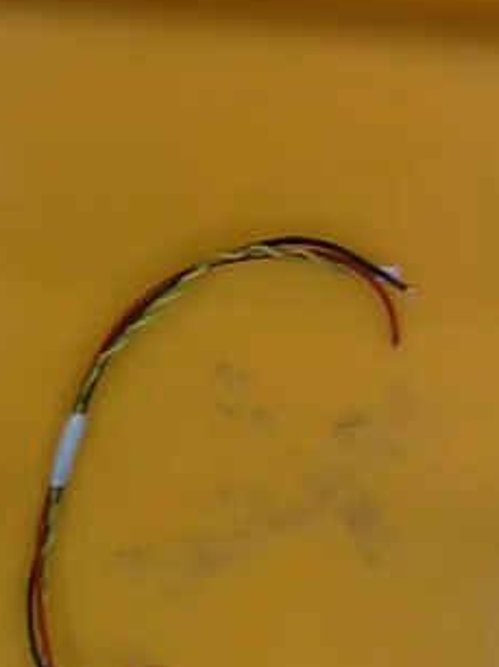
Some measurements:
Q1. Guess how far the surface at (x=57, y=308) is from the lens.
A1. In this image, the depth of the surface at (x=57, y=308) is roughly 0.225 metres.

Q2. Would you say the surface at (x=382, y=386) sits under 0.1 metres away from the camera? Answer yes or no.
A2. no

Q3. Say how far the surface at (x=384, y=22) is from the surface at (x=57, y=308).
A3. Measured in 3D, the distance from the surface at (x=384, y=22) to the surface at (x=57, y=308) is 0.109 metres.

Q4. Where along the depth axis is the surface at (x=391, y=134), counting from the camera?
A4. From the viewpoint of this photo, the surface at (x=391, y=134) is 0.213 metres away.

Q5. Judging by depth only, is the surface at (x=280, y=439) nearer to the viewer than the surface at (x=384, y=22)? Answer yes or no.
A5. no

